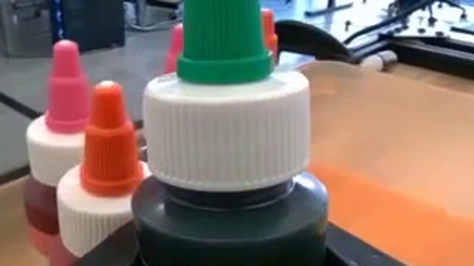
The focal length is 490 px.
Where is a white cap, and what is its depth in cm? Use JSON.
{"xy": [228, 132], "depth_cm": 7.0}
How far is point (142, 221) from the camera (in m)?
0.078
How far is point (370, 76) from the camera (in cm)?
29.2
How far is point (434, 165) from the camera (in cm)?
27.7
